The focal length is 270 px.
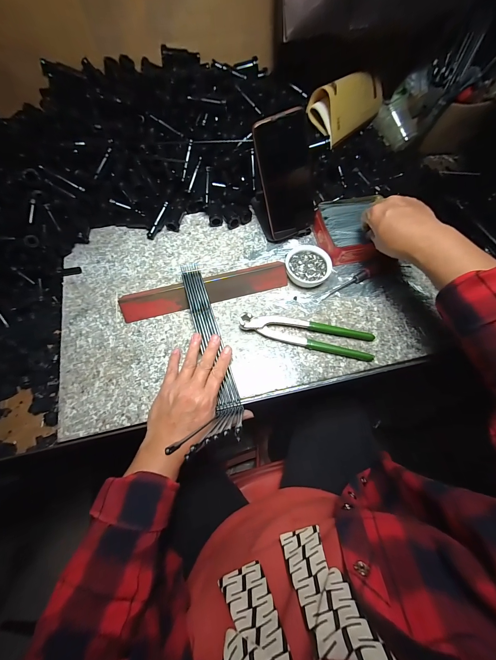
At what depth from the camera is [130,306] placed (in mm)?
405

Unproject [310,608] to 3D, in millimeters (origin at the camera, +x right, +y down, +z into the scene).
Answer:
(47, 210, 202)

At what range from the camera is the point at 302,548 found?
9.98 inches

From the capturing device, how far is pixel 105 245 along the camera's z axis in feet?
1.55

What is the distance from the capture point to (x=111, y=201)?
461mm

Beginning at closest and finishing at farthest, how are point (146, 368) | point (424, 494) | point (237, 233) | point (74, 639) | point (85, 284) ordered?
1. point (74, 639)
2. point (424, 494)
3. point (146, 368)
4. point (85, 284)
5. point (237, 233)

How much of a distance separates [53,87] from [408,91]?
679 millimetres

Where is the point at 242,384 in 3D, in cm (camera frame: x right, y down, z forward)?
(-0.7, 7.7, 37.6)

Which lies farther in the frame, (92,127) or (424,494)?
(92,127)

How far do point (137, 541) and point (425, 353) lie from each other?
43.8cm

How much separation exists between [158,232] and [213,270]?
0.428 feet

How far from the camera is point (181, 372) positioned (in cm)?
35.5

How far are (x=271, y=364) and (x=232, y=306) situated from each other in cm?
11.2

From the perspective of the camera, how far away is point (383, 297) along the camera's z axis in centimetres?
44.0

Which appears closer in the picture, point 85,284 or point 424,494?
point 424,494

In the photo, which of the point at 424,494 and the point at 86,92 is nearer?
the point at 424,494

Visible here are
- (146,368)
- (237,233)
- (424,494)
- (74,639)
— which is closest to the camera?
(74,639)

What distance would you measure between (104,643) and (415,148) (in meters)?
0.93

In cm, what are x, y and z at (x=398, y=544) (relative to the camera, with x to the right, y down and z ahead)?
(12.3, 17.6, 22.0)

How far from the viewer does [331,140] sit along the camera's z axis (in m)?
0.49

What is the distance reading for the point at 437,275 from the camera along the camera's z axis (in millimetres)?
310

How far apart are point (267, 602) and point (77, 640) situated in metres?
0.16

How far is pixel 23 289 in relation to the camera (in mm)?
434
